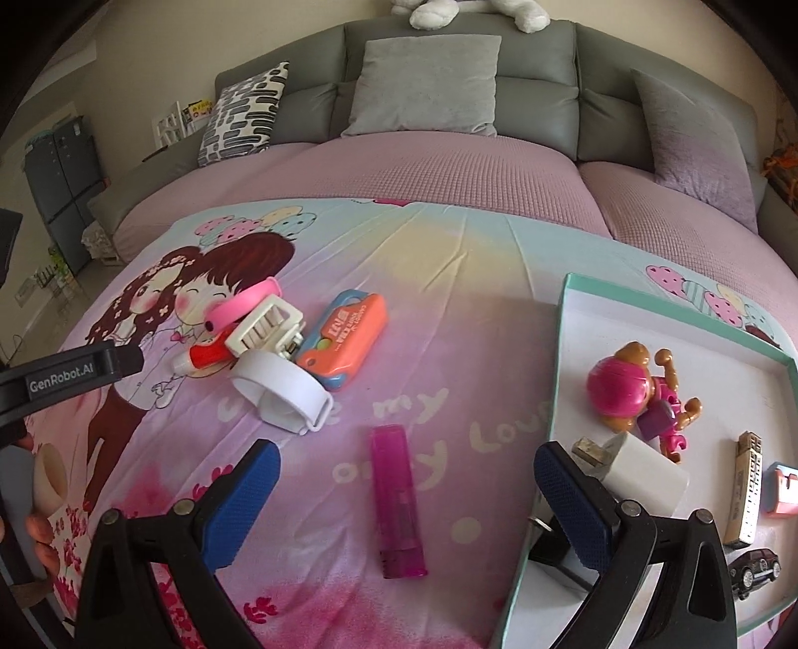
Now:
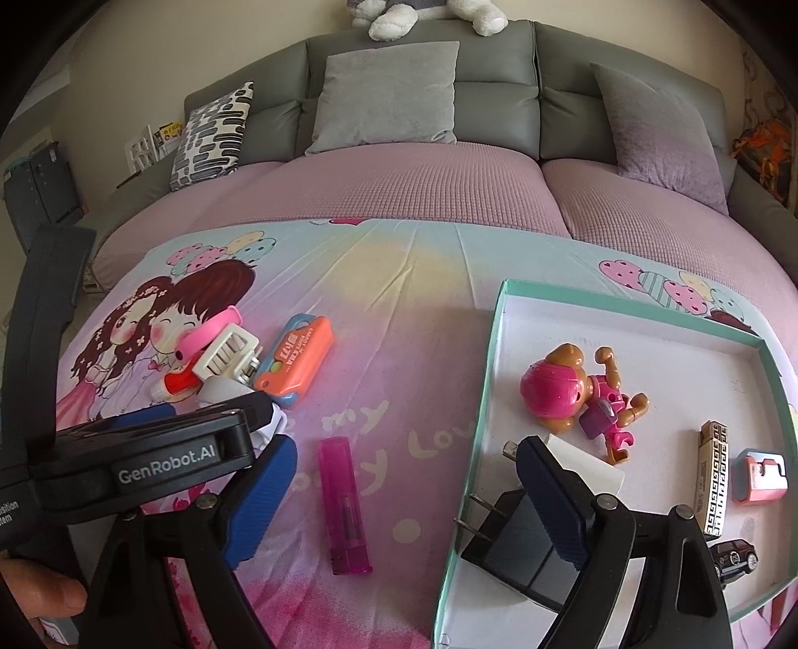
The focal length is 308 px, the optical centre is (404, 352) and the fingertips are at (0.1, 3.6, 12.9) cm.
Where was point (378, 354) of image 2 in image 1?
[434, 339]
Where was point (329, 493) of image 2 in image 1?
[382, 486]
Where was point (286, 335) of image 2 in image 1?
[334, 311]
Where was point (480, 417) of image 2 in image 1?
[554, 410]
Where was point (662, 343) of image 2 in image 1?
[706, 352]
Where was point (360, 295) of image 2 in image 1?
[412, 277]
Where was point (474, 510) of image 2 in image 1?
[541, 510]
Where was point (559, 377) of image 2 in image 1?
[629, 374]
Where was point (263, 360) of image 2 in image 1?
[307, 337]
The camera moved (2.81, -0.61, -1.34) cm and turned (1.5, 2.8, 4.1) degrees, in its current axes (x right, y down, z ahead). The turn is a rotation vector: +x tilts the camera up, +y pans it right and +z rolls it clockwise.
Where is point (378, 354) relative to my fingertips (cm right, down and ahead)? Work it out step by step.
In image 1: (434, 339)
Lens distortion: small
Without the rotation = (434, 339) rotated by (-1.5, -2.8, -4.1) degrees = (418, 346)
Shift in x = 418 - 378 = 40 px
Pixels from centre = 418 - 404 = 14 px
Depth = (focal length × move right - pixels from centre × move ahead) / shift = (308 × 2.81 - 14 × (-1.34)) / 40 = (865.48 - (-18.76)) / 40 = 884.24 / 40 = 22.1 cm
Right of the camera = (x - centre x) × depth / focal length = (378 - 404) × 22.1 / 308 = -1.9 cm
Down from the camera = (y - centre y) × depth / focal length = (354 - 352) × 22.1 / 308 = 0.1 cm
From the fingertips = (right, down, depth) - fingertips = (-1.9, 0.1, 22.1) - (0.1, 3.6, 12.9) = (-2.0, -3.5, 9.2) cm
Would the fingertips close on that exact spot? no
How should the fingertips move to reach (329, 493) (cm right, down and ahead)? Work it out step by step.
In image 1: (382, 486)
Lens distortion: too large to triangulate
Estimated depth ≈ 15.0 cm
Right of the camera ≈ -4.1 cm
Down from the camera ≈ 7.6 cm
From the fingertips = (right, down, depth) - fingertips = (-4.1, 7.6, 15.0) - (0.1, 3.6, 12.9) = (-4.2, 4.0, 2.1) cm
Would the fingertips close on that exact spot? no
